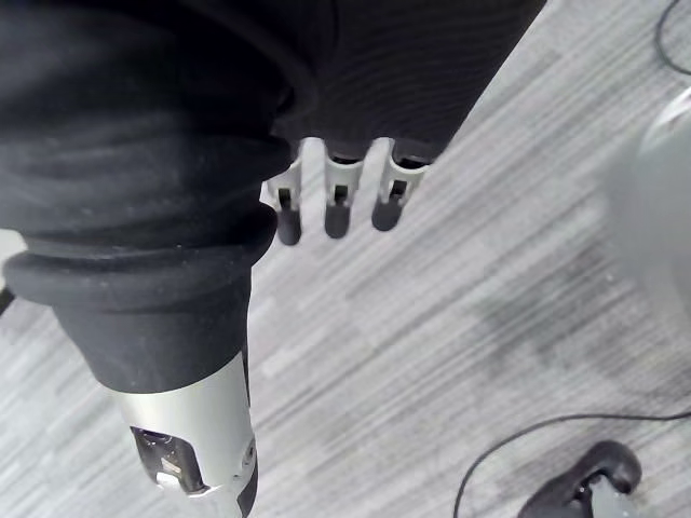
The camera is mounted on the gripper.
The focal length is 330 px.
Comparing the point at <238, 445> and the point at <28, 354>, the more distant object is the point at <28, 354>.
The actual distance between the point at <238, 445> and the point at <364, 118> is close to 10 centimetres.
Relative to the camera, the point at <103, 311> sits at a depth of 6 centimetres.
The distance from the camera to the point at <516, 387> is 51 centimetres.
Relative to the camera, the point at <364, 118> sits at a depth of 10 centimetres.
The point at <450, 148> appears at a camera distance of 59 centimetres.
